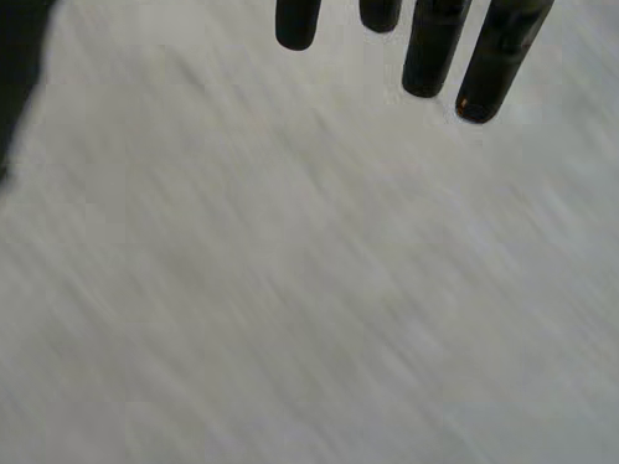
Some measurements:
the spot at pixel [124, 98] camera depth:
55.2 cm
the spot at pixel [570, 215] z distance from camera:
71.5 cm
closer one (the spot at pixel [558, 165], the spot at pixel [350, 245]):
the spot at pixel [350, 245]
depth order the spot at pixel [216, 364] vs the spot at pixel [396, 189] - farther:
the spot at pixel [396, 189]
